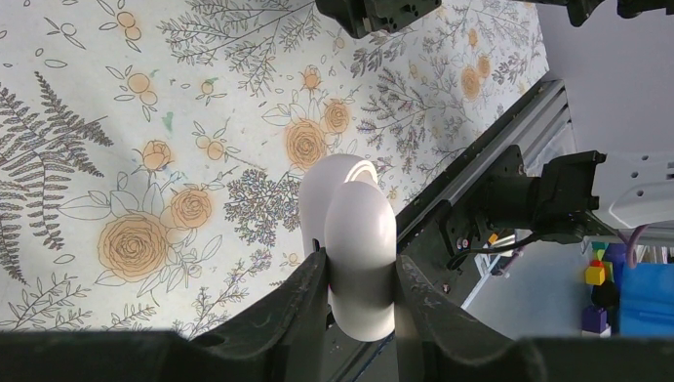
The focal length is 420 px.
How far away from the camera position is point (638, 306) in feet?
2.327

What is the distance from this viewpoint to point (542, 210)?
418 millimetres

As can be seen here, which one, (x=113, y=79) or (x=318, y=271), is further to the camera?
(x=113, y=79)

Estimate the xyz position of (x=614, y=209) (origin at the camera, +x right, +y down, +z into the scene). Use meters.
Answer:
(0.250, 0.016, 0.358)

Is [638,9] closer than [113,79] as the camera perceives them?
Yes

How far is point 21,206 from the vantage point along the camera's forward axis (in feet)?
0.743

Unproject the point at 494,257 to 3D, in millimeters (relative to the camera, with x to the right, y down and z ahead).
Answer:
(205, 87, 531)

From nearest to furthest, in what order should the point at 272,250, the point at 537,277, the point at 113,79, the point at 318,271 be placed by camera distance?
the point at 318,271 → the point at 113,79 → the point at 272,250 → the point at 537,277

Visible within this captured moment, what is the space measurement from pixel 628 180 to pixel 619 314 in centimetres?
51.7

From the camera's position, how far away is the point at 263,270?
1.039 ft

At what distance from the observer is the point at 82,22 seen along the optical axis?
0.808 ft

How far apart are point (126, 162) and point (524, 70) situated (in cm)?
54.3

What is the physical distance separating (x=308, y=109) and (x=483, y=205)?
25.9cm

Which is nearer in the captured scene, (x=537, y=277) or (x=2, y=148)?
(x=2, y=148)

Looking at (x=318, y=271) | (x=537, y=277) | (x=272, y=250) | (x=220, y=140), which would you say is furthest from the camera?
(x=537, y=277)

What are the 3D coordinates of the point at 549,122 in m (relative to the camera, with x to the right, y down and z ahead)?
(0.338, -0.109, 0.647)

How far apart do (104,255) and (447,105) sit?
1.201ft

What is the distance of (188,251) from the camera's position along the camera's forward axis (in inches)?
11.09

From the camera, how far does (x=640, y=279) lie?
0.729m

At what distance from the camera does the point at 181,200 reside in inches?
10.99

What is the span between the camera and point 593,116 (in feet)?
2.236

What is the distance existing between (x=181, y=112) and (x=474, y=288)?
0.387 m

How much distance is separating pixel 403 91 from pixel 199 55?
8.16 inches
